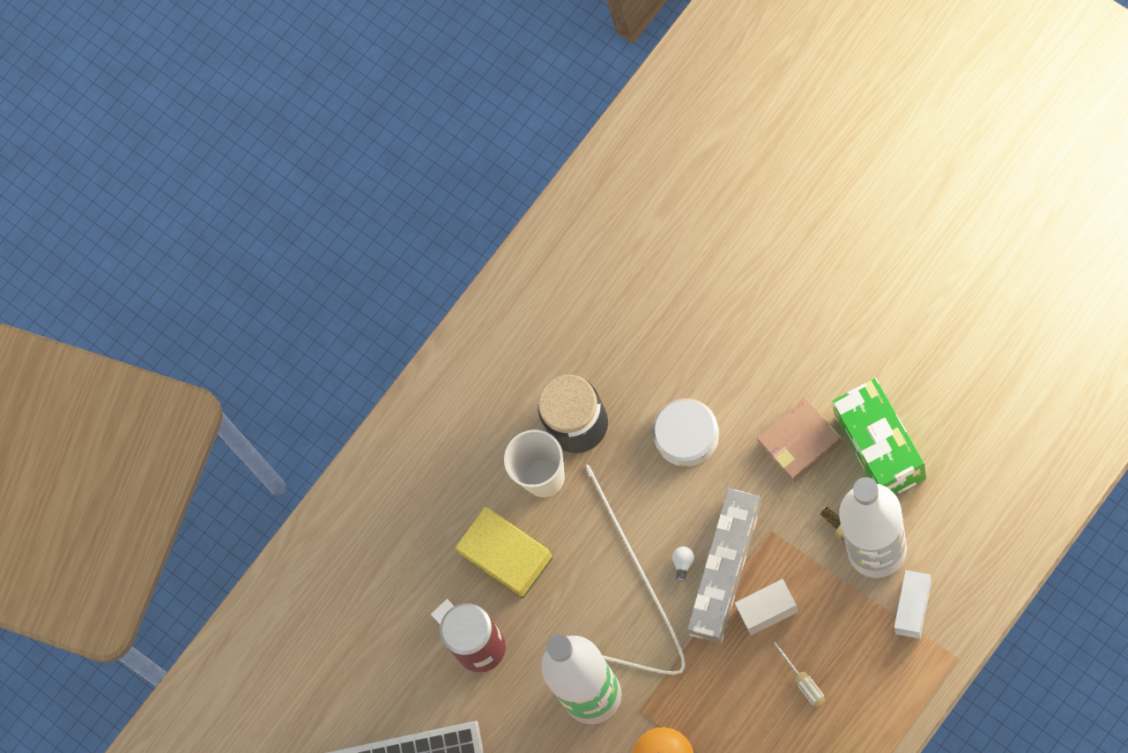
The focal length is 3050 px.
Judging by the image, how wide do you think the sponge at pixel (504,552) is? Answer in centimetres.
Roughly 7 cm.

how wide the jar at pixel (573,413) is? Answer in centimetres.
Best guess: 8 cm.

Tell me how far into the scene the bulb at pixel (682,562) sits, measured from the camera. Answer in centimetres.
393 cm, roughly.

From the camera, how far is the block at pixel (767,607)? Answer in centimetres.
388 cm.

